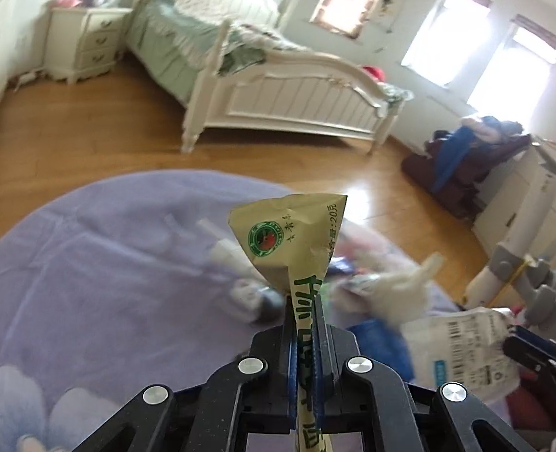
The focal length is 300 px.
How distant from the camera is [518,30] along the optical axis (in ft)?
6.538

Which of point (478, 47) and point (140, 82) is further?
point (478, 47)

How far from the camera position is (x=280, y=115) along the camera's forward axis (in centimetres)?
173.8

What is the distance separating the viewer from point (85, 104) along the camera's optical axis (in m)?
1.538

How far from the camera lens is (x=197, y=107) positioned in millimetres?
1344

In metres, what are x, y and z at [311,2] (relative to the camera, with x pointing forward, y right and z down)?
(3.101, 0.376, -2.904)

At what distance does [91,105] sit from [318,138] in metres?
1.738

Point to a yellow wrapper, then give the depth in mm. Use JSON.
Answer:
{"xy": [292, 242], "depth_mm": 107}

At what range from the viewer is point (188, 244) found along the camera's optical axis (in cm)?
27.4

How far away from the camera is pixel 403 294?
0.893 ft

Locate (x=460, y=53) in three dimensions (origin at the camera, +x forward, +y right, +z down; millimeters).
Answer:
(2589, 2052, -2022)

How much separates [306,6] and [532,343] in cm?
418.7

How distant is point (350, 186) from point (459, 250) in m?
0.938

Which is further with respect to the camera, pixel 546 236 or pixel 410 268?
pixel 546 236

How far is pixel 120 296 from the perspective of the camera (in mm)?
207

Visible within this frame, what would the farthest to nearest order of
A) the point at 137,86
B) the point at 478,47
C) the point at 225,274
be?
the point at 478,47 → the point at 137,86 → the point at 225,274

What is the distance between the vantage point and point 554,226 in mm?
1418

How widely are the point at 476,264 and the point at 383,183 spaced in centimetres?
93.9
